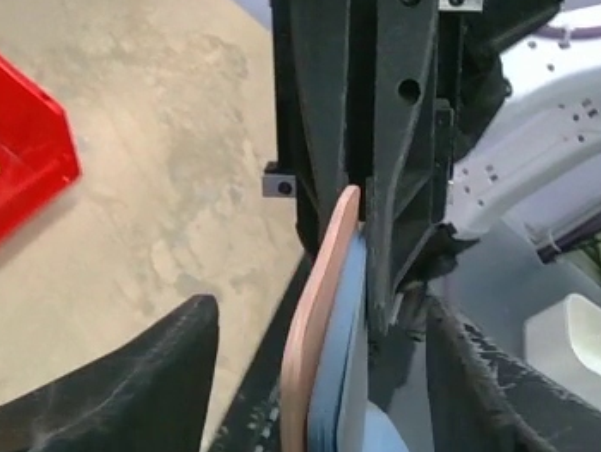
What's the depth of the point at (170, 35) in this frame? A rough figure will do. 78 cm.
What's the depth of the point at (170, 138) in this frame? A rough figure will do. 70 cm.
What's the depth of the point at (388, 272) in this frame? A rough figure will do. 21 cm.
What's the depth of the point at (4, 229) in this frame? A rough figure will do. 53 cm.
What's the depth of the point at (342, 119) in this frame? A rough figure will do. 22 cm.
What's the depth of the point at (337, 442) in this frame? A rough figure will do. 14 cm.
